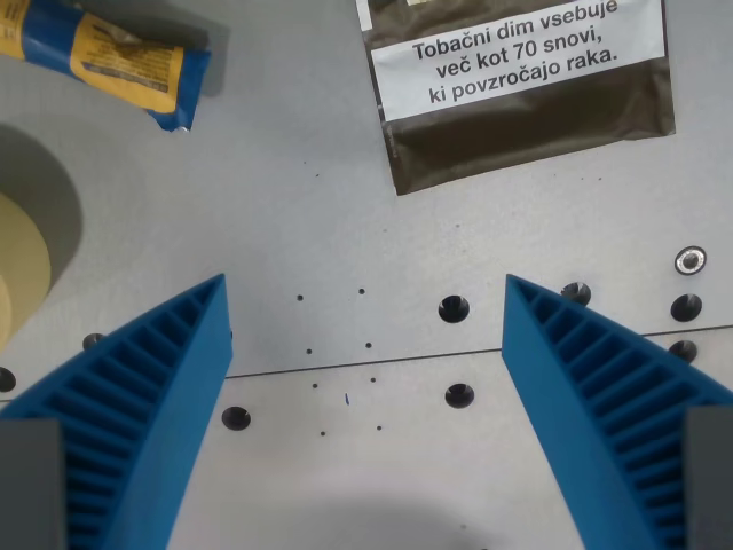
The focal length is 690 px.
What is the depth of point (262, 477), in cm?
45.1
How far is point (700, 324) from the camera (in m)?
0.41
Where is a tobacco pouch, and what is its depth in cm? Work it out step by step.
Location: (521, 92)
Edges: (376, 99), (666, 43)
Size in the image = √((666 - 376)² + (99 - 43)²) = 295 px
Actual size ≈ 14.3 cm
Depth = focal length × actual size / size in the image = 690 × 14.3 / 295 = 33.4 cm
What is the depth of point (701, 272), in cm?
39.2
